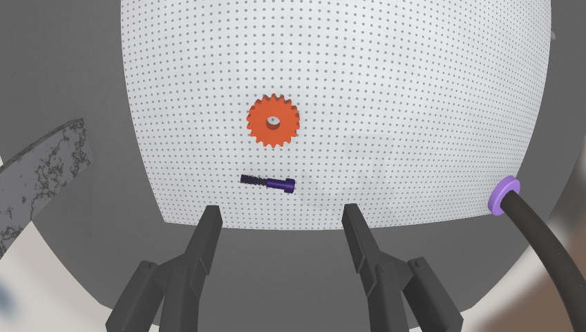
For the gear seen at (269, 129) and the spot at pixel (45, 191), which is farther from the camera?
spot at pixel (45, 191)
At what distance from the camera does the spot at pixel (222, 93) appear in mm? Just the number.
229
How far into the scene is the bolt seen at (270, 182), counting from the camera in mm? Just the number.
272
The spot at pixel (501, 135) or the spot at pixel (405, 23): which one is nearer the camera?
spot at pixel (405, 23)
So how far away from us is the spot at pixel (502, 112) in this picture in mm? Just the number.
234
